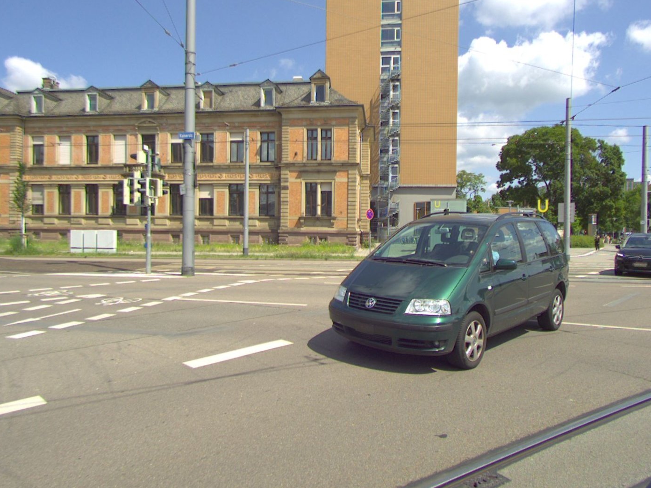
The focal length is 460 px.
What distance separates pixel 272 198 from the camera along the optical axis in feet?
144

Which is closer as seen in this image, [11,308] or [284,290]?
[11,308]

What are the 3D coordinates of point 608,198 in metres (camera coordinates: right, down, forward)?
(47.45, -7.37, 79.30)

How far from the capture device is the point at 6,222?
130 ft

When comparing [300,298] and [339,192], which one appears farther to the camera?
[339,192]

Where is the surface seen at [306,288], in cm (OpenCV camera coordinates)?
(-48, 107, 1148)

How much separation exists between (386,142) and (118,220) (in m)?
35.5

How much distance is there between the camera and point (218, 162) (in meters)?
37.8

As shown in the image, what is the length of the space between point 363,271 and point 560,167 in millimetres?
80601

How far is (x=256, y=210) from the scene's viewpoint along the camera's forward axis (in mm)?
37579

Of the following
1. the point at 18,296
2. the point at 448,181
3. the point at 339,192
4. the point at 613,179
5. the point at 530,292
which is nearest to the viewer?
the point at 530,292

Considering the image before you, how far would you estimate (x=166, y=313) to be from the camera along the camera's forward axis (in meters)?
8.21

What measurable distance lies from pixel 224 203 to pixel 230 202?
76 cm

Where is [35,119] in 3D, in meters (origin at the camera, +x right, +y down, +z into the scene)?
(-25.31, -10.47, 39.47)

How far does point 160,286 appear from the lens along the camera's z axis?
11.8 meters

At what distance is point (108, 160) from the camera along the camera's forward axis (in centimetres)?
3902

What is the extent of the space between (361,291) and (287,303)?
13.0ft

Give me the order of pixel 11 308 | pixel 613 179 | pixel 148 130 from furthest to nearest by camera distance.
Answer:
pixel 613 179, pixel 148 130, pixel 11 308

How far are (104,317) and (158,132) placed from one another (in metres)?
33.7

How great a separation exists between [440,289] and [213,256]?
23879 millimetres

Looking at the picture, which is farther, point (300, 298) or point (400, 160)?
point (400, 160)

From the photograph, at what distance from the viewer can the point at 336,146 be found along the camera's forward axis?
35.9m

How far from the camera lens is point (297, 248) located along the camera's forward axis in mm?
32408
